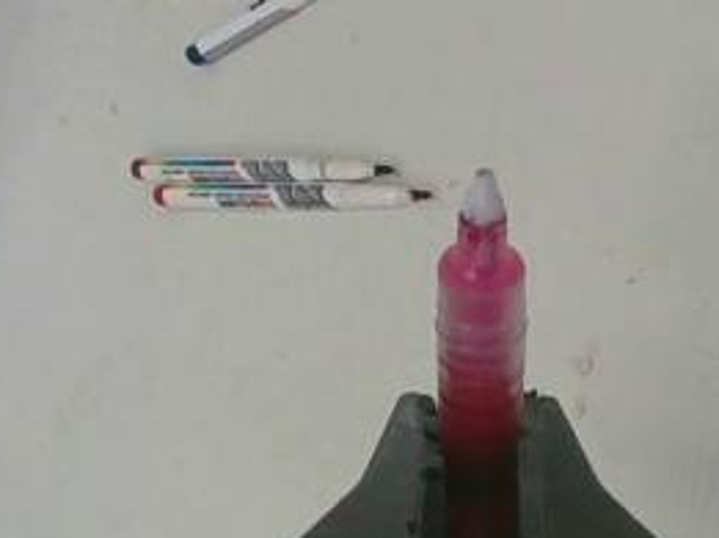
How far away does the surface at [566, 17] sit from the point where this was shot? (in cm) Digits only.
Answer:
35.0
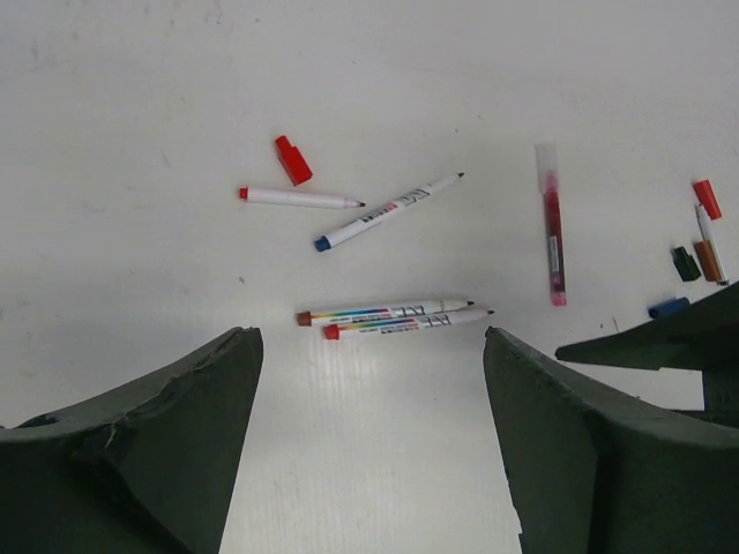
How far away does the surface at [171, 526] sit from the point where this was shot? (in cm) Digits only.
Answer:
8.6
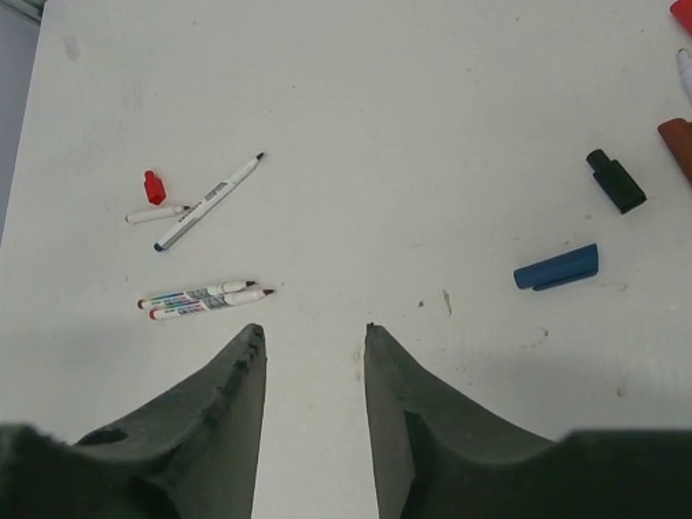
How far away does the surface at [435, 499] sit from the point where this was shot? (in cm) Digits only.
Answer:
6.2
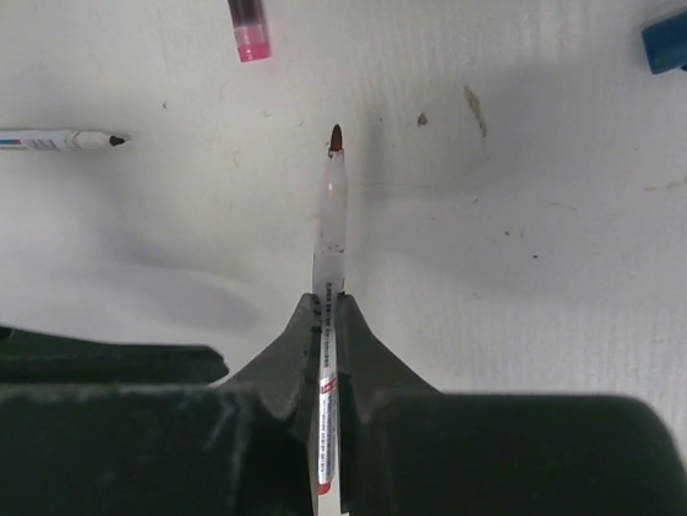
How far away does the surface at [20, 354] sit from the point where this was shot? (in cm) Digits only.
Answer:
16.5
